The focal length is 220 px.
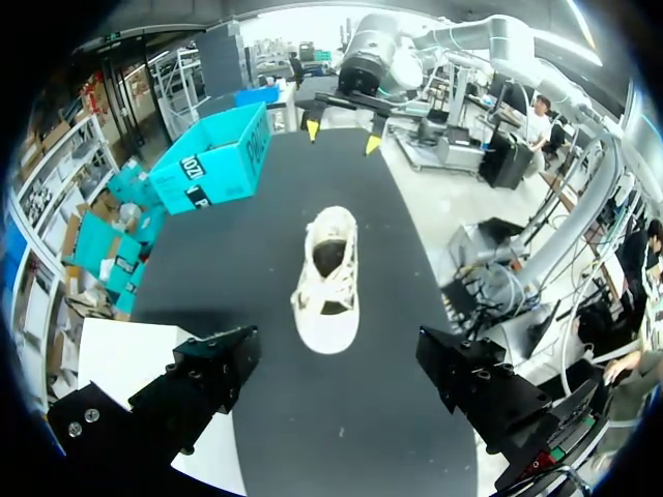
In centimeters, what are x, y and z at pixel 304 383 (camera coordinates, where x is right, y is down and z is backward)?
(-5.0, 19.2, -28.4)

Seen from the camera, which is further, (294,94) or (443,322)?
(294,94)

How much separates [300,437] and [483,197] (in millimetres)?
2258

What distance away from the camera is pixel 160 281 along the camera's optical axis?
1.225 feet

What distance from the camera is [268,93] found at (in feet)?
3.832

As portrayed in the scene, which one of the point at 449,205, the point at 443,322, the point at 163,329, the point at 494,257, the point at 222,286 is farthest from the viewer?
the point at 449,205

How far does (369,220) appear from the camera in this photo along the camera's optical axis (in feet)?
1.562

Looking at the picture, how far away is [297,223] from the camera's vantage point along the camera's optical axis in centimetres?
46.8

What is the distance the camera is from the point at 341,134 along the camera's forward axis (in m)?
0.749

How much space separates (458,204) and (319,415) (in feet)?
6.125

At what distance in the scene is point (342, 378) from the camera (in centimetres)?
29.1

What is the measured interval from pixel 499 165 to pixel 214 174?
2.303 metres

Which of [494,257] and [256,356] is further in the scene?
[494,257]

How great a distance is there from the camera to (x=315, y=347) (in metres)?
0.284

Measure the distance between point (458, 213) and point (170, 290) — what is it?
185.1cm

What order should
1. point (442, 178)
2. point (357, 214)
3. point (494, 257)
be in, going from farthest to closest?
point (442, 178), point (494, 257), point (357, 214)

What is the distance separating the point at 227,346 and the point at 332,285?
0.228 m

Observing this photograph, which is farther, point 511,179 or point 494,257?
point 511,179

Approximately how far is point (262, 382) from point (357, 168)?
1.894 ft

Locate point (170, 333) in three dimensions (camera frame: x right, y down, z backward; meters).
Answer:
(-0.193, 0.092, -0.187)

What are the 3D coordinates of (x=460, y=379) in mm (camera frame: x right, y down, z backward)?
(45, 45, -61)

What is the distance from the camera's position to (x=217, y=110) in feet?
3.797

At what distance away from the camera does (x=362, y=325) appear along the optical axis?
341 millimetres
